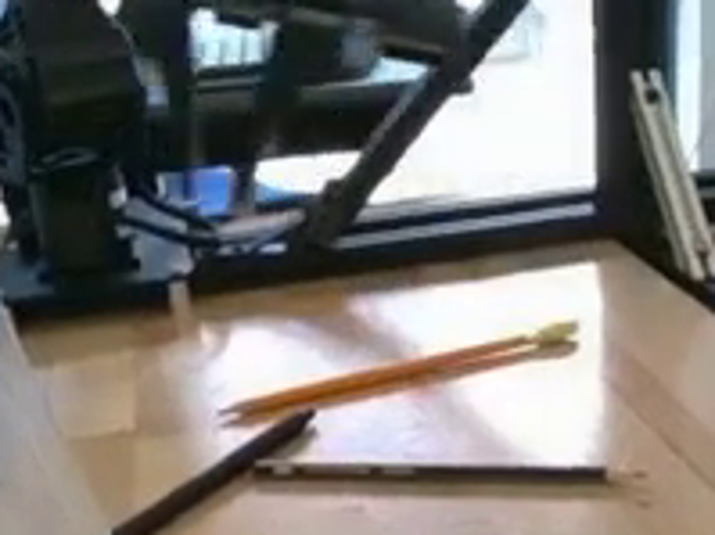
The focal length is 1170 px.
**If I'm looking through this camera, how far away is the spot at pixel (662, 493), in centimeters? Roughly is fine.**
48 centimeters.

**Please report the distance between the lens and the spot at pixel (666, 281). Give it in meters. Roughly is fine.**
0.74 meters.

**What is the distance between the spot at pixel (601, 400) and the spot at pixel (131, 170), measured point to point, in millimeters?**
362 millimeters.

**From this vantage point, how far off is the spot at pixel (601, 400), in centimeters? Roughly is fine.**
57 centimeters.

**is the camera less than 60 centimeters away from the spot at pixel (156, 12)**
Yep.

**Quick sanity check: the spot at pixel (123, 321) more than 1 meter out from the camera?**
Nope.

